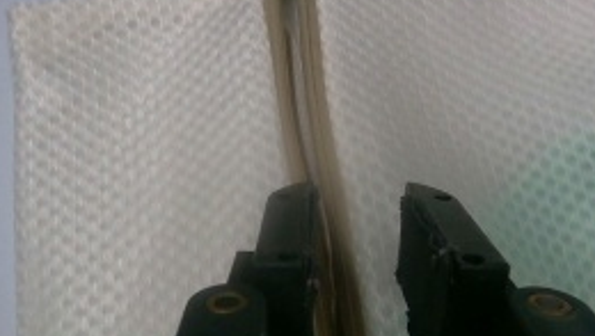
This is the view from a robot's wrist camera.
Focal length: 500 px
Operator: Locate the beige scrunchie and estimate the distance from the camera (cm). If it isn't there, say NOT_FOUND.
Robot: NOT_FOUND
